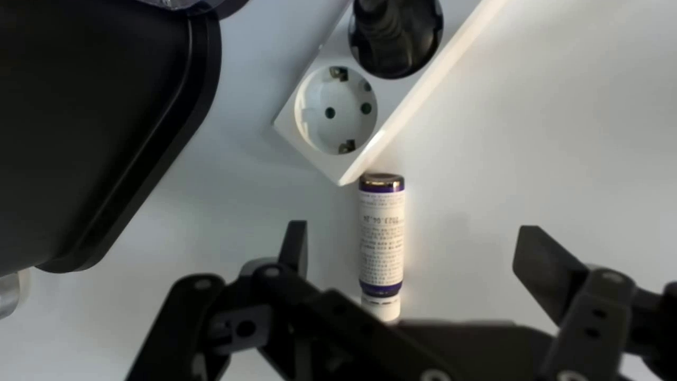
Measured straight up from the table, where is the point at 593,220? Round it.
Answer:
0.00 m
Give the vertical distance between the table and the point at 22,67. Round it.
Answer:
0.09 m
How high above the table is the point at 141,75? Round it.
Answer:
0.03 m
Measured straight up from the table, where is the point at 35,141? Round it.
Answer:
0.07 m
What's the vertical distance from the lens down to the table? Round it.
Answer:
0.20 m
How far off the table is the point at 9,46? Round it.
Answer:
0.10 m
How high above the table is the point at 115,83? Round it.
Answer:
0.05 m
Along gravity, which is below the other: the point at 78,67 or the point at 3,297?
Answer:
the point at 3,297
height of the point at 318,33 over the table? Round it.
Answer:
0.00 m
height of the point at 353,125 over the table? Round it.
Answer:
0.02 m
